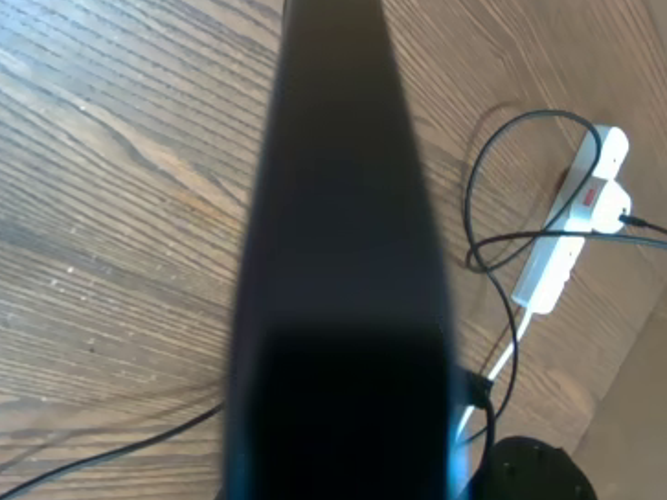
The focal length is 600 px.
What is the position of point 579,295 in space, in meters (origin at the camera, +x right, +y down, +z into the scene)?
(0.312, 0.057, 0.777)

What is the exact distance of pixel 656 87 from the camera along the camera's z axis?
71.1 centimetres

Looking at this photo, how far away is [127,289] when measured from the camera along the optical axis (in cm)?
34.5

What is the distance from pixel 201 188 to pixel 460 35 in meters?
0.24

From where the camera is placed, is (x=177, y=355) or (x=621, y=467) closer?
(x=177, y=355)

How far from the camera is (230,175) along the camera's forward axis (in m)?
0.37

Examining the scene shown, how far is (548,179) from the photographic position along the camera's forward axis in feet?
2.03

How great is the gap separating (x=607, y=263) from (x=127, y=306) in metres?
0.66

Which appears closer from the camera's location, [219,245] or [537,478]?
[537,478]

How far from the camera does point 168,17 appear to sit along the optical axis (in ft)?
1.01

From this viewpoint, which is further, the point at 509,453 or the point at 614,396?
the point at 614,396

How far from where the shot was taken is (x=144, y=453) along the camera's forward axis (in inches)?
15.56

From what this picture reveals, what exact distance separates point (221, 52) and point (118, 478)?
0.28 metres

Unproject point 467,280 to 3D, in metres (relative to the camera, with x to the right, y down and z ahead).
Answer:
(0.128, 0.029, 0.585)

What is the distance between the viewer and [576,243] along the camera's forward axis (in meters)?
0.66

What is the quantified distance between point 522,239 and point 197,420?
1.250 ft

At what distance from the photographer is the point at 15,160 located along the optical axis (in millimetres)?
281
